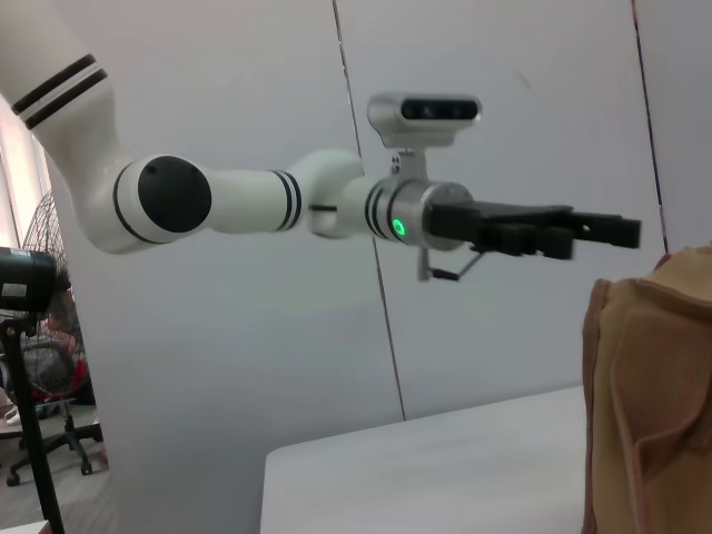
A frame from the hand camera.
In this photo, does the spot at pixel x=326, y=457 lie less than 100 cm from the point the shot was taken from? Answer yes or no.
Yes.
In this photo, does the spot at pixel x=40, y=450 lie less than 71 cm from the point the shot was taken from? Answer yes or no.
No.
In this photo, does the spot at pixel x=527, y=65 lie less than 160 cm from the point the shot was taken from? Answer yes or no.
Yes.
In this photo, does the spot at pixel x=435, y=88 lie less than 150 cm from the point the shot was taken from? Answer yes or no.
Yes.
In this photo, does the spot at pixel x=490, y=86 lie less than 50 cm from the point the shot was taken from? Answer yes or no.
No.
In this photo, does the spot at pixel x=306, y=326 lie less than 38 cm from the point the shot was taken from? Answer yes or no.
No.
